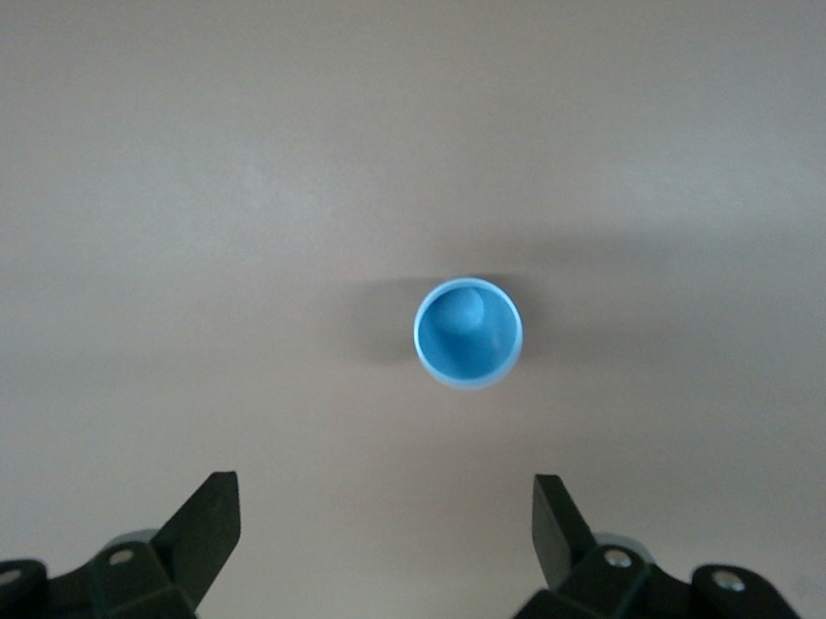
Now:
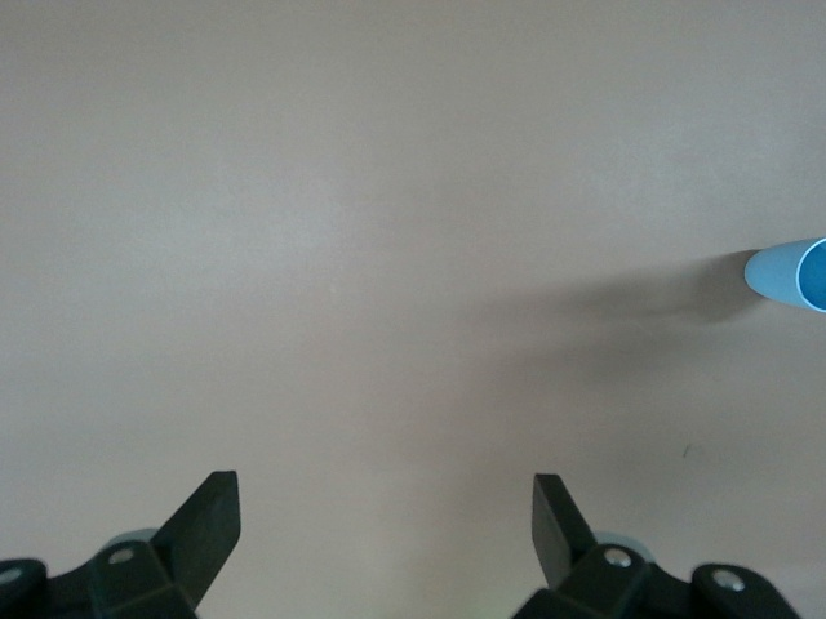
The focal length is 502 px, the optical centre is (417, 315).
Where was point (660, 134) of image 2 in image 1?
out of view
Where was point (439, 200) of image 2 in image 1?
[546, 251]
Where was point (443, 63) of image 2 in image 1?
[577, 65]
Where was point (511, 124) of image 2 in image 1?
[656, 159]
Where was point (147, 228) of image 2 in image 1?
[144, 246]
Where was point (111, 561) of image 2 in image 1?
on the gripper
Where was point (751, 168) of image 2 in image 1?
out of view
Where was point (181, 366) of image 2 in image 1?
[177, 430]
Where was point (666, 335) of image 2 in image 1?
[808, 451]
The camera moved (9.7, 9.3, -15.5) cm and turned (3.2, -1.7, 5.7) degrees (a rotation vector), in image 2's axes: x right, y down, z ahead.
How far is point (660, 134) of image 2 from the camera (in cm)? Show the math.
In image 1: out of view, so can't triangulate
Estimated depth ≈ 58.7 cm
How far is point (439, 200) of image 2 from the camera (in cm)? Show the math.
In image 1: (546, 251)
Lens distortion: small
Corrected for the turn = (546, 251) rotated by (-3.2, 1.7, -5.7) degrees = (555, 266)
Disparity in x = 555 - 439 = 116 px
Pixels from centre = 555 - 417 = 138 px
Depth = (focal length * move right - pixels from centre * move ahead) / disparity = (502 * 9.7 - 138 * (-15.5)) / 116 = (4869.4 - (-2139)) / 116 = 7008.4 / 116 = 60.4 cm
